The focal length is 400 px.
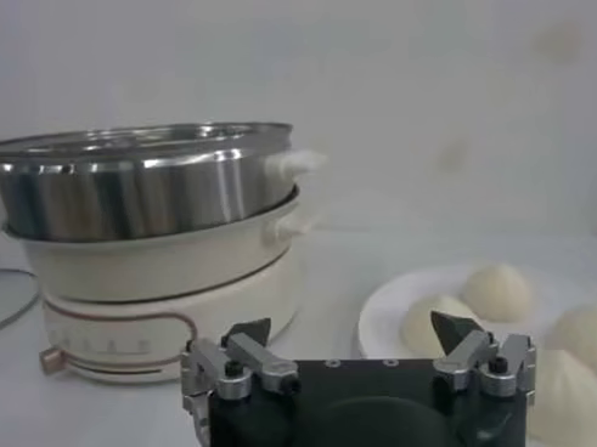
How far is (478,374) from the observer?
145mm

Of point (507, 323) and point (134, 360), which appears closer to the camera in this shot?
point (134, 360)

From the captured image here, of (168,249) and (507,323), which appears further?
(507,323)

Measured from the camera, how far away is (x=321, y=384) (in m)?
0.149

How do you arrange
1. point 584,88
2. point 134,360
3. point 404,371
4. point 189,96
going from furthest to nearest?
1. point 189,96
2. point 584,88
3. point 134,360
4. point 404,371

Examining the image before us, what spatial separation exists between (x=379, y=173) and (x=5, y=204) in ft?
1.860

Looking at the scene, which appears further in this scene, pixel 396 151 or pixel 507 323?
pixel 396 151

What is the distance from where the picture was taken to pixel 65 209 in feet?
1.070

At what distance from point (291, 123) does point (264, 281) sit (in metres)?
0.441

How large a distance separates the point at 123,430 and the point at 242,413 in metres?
0.262

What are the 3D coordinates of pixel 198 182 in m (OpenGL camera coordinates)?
(-0.082, 0.034, -0.340)

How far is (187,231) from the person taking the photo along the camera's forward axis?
34.3cm

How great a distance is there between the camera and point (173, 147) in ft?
1.086

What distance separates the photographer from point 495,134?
2.233 ft

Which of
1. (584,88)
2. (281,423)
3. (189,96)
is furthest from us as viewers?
(189,96)

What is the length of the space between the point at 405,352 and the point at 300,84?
0.533 meters

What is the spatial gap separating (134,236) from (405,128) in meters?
0.537

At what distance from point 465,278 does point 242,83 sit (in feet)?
1.742

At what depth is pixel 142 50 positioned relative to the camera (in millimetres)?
791

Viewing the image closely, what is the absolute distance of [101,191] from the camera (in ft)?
1.046

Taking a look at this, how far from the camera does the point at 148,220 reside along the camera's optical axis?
0.331 metres

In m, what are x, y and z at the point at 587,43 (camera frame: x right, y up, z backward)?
(0.467, 0.292, -0.608)

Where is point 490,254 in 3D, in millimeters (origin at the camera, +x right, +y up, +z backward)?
(304, -49, -609)
